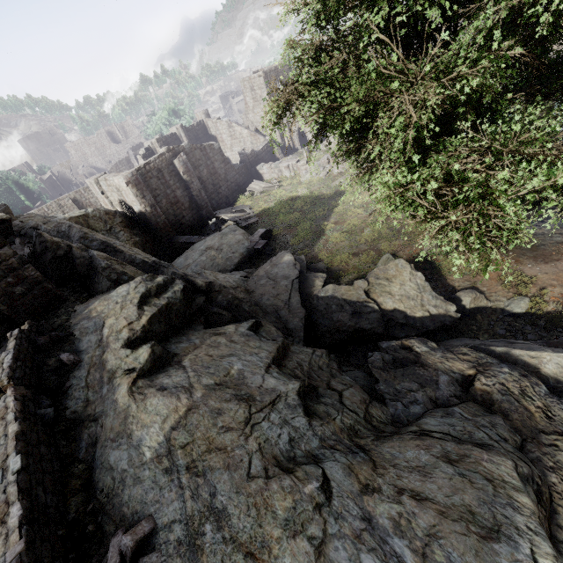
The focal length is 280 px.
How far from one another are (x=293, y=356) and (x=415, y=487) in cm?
332

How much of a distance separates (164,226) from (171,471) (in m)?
23.5

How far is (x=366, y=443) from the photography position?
163 inches

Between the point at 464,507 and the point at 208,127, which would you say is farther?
the point at 208,127

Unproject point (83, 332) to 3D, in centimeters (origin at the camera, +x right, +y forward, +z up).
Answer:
(-521, 740, -135)

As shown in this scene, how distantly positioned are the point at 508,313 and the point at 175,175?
83.5ft

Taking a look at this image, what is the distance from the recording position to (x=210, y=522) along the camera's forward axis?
343cm

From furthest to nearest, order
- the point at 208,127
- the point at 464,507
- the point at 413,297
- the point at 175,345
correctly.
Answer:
the point at 208,127 > the point at 413,297 > the point at 175,345 > the point at 464,507

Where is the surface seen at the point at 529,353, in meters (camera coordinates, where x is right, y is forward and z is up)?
(5.57, 6.33, -1.61)

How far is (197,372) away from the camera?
18.3 ft

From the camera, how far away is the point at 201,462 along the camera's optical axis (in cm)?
404

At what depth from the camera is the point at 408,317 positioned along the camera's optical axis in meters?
9.73

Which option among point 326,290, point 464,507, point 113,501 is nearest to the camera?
point 464,507

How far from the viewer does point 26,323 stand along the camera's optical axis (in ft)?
23.0

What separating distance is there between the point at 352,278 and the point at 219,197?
20.2m

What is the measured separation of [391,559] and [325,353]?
12.9 feet

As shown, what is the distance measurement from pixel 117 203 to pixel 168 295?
69.3 ft

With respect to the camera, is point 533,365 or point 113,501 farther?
point 533,365

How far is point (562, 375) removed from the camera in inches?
233

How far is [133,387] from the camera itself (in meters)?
5.42

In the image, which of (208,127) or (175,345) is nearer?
(175,345)

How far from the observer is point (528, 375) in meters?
5.59

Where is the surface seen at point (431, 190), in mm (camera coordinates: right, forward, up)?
(2953, 5543, 1793)
